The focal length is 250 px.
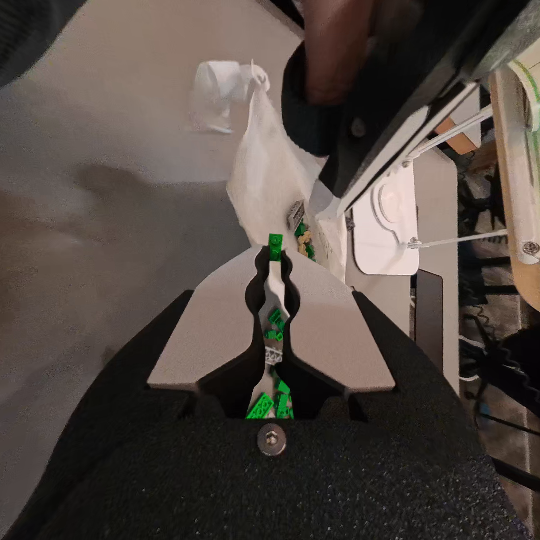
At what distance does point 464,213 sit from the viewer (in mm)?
1891

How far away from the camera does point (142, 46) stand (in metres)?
0.221

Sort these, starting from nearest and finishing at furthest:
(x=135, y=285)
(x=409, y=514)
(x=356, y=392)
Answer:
(x=409, y=514)
(x=356, y=392)
(x=135, y=285)

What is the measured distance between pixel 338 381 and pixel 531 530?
441.3 cm

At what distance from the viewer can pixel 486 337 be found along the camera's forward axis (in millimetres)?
1826

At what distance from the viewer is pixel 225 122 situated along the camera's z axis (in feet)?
0.848

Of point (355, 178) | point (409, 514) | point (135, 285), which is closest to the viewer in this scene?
point (409, 514)

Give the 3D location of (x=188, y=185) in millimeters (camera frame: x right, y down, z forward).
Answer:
(-76, -79, 234)

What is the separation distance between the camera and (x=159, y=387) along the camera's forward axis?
0.063 m

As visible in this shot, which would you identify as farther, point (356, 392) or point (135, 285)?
point (135, 285)

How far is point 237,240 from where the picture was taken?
0.256m

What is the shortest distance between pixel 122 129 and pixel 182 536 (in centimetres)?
25.7

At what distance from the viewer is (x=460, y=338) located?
1846 mm

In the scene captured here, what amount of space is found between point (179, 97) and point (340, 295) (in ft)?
0.824

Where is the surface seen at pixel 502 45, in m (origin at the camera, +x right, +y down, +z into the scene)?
(0.057, -0.055, 0.060)

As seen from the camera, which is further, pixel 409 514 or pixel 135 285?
pixel 135 285

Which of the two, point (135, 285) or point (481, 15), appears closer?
point (481, 15)

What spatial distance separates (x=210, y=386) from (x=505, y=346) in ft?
6.447

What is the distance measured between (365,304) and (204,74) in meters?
0.278

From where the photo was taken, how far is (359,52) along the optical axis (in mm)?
75

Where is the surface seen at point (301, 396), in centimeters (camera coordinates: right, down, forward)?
(1.0, 3.8, 7.5)

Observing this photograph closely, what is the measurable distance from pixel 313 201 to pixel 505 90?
0.921 feet

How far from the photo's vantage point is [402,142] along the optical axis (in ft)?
0.314
